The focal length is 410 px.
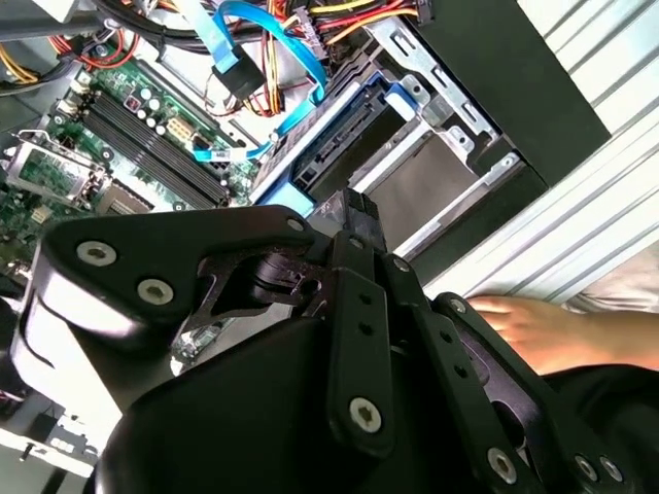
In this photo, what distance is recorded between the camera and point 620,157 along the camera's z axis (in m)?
0.378

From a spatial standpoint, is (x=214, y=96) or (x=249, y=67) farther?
(x=214, y=96)

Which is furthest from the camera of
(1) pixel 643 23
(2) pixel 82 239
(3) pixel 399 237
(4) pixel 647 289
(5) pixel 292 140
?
(4) pixel 647 289

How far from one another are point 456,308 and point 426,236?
0.105 meters

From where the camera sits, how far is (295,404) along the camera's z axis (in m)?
0.070

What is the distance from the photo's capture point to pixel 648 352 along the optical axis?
17.67 inches

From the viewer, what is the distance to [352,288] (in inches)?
3.75

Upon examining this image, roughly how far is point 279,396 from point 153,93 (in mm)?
323

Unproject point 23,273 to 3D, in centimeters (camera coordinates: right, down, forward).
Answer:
(-30.1, 2.8, 39.7)

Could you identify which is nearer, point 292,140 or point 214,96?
point 292,140

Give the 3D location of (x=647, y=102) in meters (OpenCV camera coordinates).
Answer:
(0.279, -0.125, 0.353)

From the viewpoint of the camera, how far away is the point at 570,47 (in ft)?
1.086

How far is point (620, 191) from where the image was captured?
0.394 m

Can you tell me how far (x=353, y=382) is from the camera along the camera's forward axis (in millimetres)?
70

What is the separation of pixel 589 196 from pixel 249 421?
43.5cm

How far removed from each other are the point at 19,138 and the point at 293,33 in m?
0.245

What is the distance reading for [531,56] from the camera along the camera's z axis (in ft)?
0.568

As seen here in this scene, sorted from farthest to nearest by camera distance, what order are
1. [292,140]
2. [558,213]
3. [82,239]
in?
[558,213]
[292,140]
[82,239]

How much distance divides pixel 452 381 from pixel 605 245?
43.5cm

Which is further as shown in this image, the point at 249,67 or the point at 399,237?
the point at 399,237

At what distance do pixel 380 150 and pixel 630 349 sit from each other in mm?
421

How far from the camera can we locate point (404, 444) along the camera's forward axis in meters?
0.072

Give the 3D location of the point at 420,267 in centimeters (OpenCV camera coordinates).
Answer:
(5.1, 1.2, 22.7)
